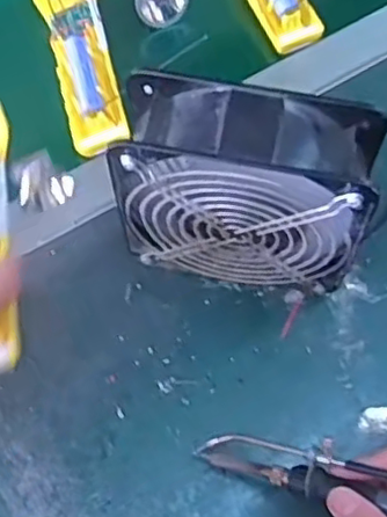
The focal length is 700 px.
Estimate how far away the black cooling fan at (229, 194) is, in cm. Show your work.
Opposite edges: (105, 158), (378, 201)
Real size ≈ 17.3 cm
Size in pixels = sqrt((378 - 105)^2 + (201 - 158)^2) = 276 px
Depth = focal length * real size / size in pixels = 700 * 17.3 / 276 = 43.9 cm
